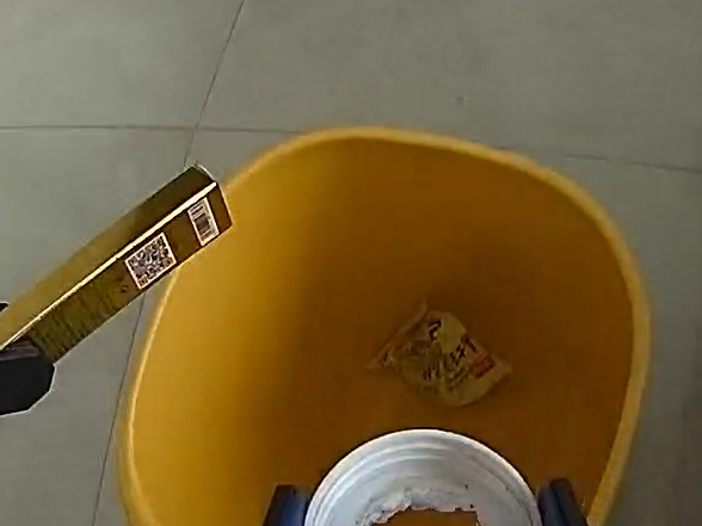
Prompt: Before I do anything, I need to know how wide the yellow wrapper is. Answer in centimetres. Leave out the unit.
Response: 7.4

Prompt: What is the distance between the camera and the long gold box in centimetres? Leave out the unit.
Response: 17.3

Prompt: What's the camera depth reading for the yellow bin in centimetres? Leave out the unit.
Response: 37.4

